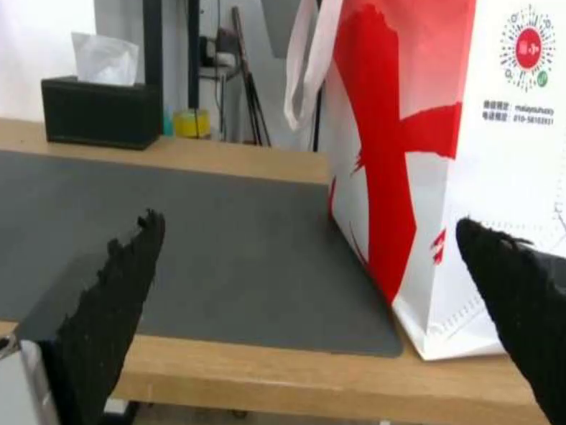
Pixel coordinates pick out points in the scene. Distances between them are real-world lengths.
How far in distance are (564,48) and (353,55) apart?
15.9 cm

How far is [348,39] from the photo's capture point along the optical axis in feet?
1.08

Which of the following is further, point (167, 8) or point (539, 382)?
point (167, 8)

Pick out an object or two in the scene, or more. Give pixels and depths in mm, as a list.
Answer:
- bag (481,126): 259 mm

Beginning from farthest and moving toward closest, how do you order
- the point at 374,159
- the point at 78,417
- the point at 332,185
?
the point at 332,185 → the point at 374,159 → the point at 78,417

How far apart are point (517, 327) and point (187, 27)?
1.47 metres

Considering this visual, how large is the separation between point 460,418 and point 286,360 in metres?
0.14

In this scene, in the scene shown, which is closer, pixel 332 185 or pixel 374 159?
pixel 374 159

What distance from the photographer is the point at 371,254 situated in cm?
33.9

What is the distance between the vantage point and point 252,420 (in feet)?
3.93

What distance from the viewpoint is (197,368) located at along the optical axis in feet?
0.88

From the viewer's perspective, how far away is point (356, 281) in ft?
1.28

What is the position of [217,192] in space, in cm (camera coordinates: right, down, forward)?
(-11.0, -2.4, 57.3)

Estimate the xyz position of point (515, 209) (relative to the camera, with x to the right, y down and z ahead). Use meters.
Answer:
(0.182, -0.002, 0.271)

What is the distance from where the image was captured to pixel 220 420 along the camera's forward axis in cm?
118.4

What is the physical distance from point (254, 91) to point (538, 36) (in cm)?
249.3

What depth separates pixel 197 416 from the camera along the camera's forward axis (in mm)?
1196

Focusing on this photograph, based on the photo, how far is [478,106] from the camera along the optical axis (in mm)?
257
